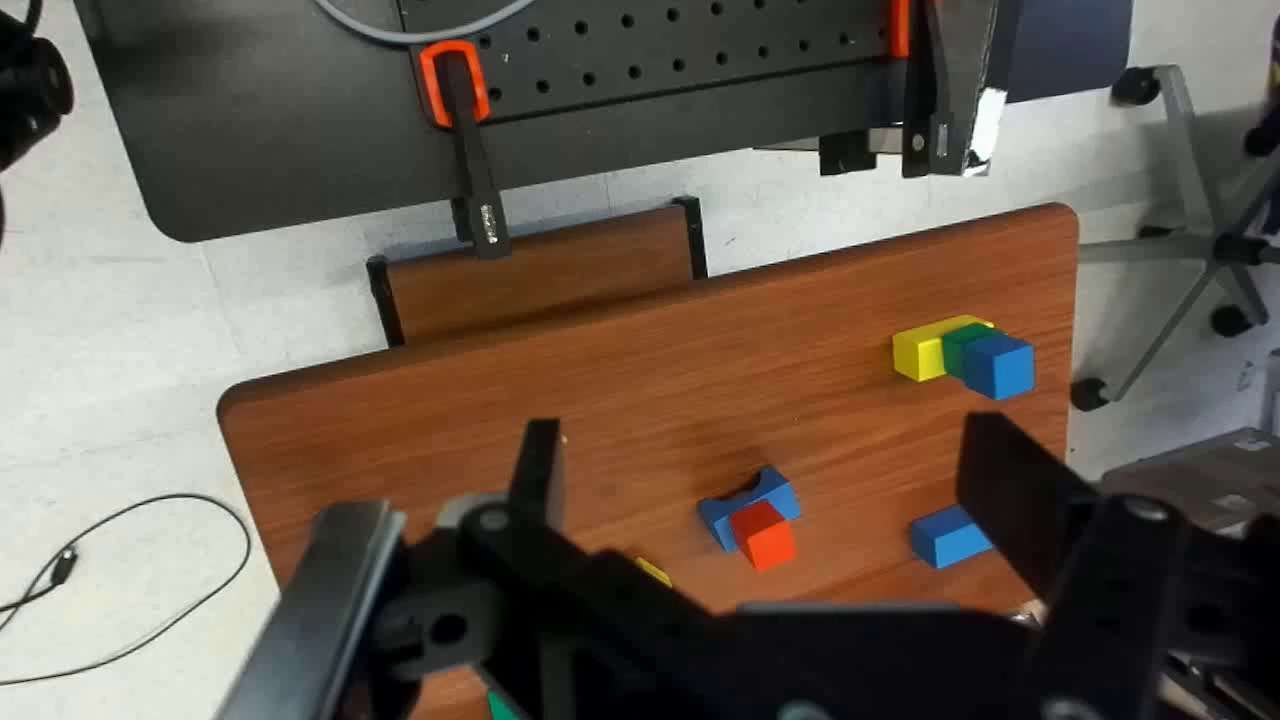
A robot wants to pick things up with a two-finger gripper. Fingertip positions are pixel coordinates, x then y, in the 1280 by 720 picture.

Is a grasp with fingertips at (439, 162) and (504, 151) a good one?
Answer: Yes

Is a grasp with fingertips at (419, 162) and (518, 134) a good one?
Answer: Yes

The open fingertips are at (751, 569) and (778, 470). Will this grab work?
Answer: Yes

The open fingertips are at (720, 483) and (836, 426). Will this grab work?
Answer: No

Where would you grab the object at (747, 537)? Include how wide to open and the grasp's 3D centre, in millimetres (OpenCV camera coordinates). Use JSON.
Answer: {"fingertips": [[710, 547], [808, 491]], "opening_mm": 78, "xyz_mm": [82, 108, 503]}

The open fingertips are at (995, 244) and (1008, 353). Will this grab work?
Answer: No

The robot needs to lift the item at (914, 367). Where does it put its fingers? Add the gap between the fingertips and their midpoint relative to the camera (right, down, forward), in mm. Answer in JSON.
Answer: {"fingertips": [[963, 410], [998, 306]], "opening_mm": 73, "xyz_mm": [224, -2, 484]}

